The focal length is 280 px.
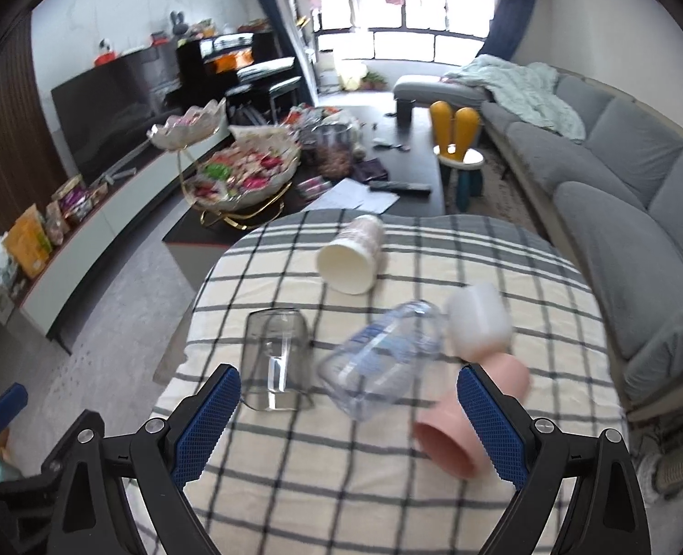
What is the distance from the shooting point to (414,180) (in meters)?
0.704

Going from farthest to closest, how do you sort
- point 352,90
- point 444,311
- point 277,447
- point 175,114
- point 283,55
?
point 352,90, point 283,55, point 175,114, point 444,311, point 277,447

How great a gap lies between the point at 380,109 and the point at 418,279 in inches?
50.93

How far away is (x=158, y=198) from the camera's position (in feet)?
4.622

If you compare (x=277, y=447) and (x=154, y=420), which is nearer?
(x=154, y=420)

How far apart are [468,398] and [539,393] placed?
23.1cm

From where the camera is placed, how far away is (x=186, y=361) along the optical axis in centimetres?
29.7

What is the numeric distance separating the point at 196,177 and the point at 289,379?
573 millimetres

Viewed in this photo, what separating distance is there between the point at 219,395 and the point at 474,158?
4.557 feet

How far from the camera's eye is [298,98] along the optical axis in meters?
2.679

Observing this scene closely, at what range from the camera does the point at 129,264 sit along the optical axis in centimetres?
124.2

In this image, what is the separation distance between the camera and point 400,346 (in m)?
0.235

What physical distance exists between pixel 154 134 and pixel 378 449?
685 millimetres

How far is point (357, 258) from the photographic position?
1.013 ft

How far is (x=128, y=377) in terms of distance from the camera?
30.97 inches

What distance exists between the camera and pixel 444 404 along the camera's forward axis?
197 mm

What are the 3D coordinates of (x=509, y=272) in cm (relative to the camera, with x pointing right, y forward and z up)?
(23.9, 35.0, 0.9)

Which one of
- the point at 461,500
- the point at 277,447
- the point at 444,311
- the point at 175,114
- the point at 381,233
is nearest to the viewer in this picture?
the point at 461,500

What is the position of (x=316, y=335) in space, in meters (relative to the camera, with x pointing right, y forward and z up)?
(-0.029, 0.313, -0.066)

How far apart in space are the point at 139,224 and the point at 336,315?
1589 mm

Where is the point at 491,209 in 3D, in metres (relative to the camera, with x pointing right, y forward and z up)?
(0.762, 1.267, 0.353)

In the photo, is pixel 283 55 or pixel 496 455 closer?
pixel 496 455

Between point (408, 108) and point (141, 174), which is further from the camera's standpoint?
point (141, 174)
